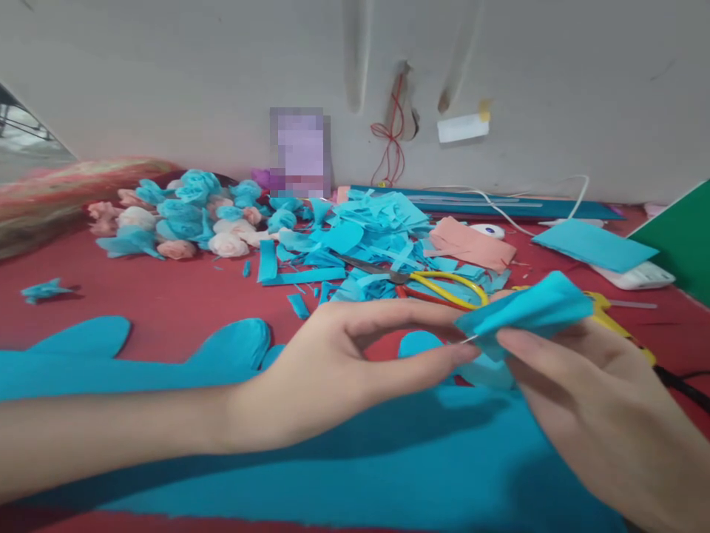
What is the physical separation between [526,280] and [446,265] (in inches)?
4.25

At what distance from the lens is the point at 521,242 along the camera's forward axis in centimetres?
34.7

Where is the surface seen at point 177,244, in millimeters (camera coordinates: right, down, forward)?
(-202, -33, 294)

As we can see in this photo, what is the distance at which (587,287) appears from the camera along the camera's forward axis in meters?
0.275

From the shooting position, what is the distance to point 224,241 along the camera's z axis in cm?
29.6

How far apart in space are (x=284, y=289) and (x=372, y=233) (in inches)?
5.94

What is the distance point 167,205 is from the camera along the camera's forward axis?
28.7 centimetres

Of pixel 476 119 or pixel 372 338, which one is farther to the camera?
pixel 476 119

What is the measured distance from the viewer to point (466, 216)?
395 millimetres

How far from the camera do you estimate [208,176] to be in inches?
12.75

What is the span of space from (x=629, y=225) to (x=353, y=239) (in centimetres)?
55.2

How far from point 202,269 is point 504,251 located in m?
0.391

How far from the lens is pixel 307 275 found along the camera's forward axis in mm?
279

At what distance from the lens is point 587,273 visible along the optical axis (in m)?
0.291

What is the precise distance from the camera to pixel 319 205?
362mm

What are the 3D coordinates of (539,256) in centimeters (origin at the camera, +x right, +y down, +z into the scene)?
(27.5, -2.0, 31.9)

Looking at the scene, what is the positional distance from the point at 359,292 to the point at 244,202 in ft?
0.744

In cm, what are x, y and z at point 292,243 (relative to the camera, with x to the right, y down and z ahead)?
(-7.8, -3.9, 31.2)

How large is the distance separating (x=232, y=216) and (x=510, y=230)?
42.2cm
